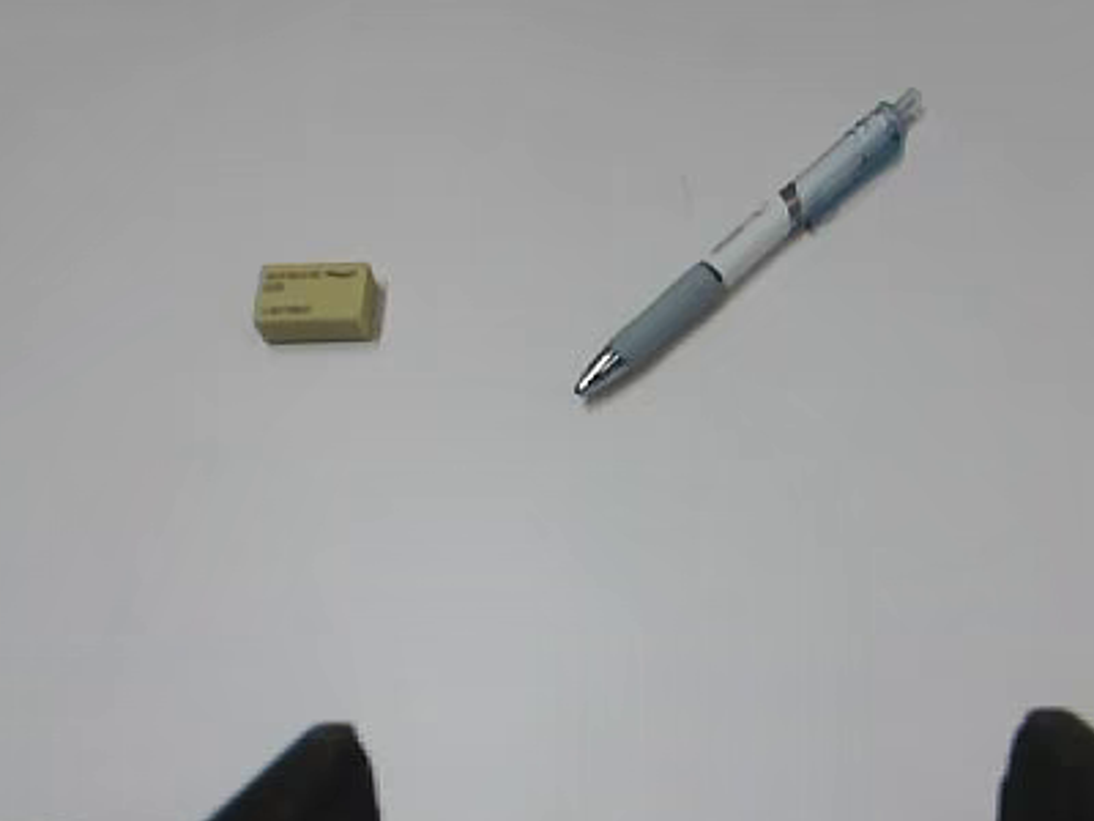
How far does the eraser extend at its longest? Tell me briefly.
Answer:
4 centimetres end to end.
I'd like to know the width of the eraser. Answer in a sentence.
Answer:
I'd put it at 2 centimetres.
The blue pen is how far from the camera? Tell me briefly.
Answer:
Looks like 39 centimetres.
